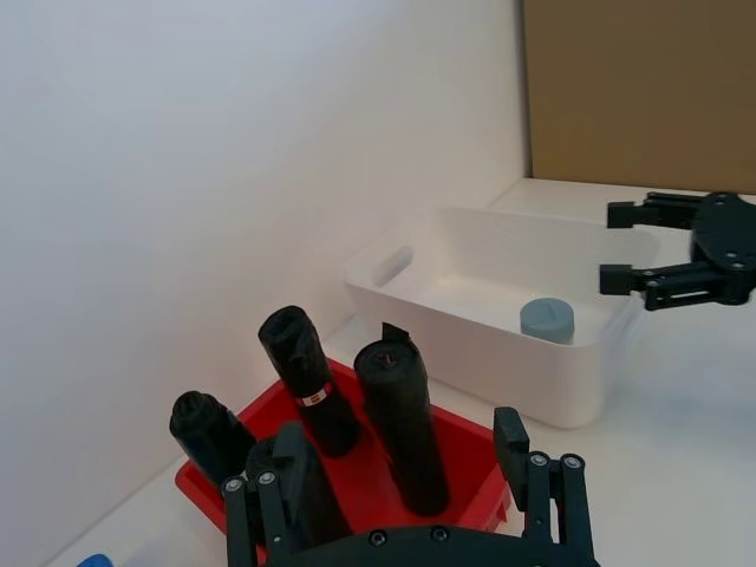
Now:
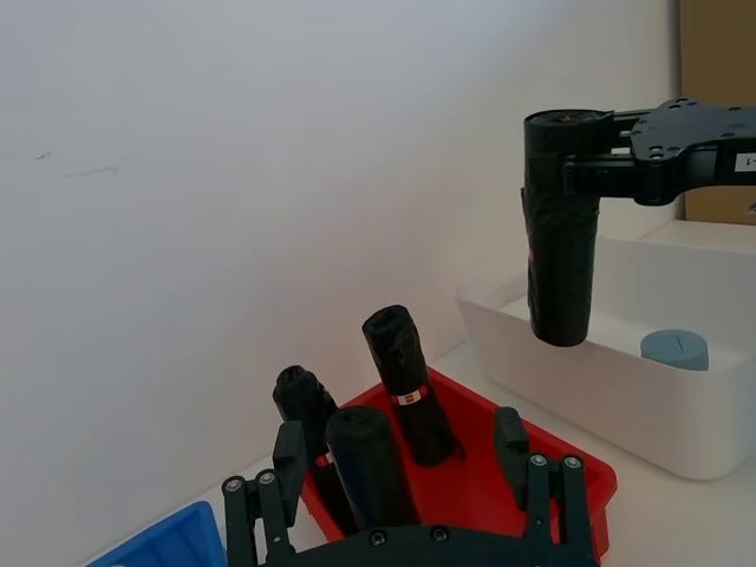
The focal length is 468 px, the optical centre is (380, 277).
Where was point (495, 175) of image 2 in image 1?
[368, 148]
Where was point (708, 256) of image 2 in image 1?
[565, 227]
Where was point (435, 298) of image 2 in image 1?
[319, 279]
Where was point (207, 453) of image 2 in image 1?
[86, 489]
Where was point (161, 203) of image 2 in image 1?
out of view
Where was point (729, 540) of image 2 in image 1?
[596, 475]
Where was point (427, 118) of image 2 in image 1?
[296, 91]
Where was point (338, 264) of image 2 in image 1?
[215, 258]
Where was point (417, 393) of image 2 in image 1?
[322, 392]
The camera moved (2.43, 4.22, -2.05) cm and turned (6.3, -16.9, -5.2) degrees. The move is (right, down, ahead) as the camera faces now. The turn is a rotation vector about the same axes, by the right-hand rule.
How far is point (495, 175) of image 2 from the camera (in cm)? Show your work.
Same point in image 1: (368, 148)
Lens distortion: small
Corrected for the turn = (368, 148) rotated by (-6.3, 16.9, 5.2) degrees = (518, 204)
Shift in y = 204 − 175 = 29 px
Pixels from centre = 204 − 277 = -73 px
Depth = (focal length × move down − pixels from centre × move ahead) / shift = (468 × 4.22 − (-73) × (-2.05)) / 29 = (1974.96 − 149.65) / 29 = 1825.31 / 29 = 62.9 cm
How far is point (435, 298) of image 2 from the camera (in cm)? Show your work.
Same point in image 1: (319, 279)
Lens distortion: small
Corrected for the turn = (319, 279) rotated by (-6.3, 16.9, 5.2) degrees = (456, 332)
Shift in y = 332 − 298 = 34 px
Pixels from centre = 332 − 277 = 55 px
Depth = (focal length × move down − pixels from centre × move ahead) / shift = (468 × 4.22 − 55 × (-2.05)) / 34 = (1974.96 − (-112.75)) / 34 = 2087.71 / 34 = 61.4 cm
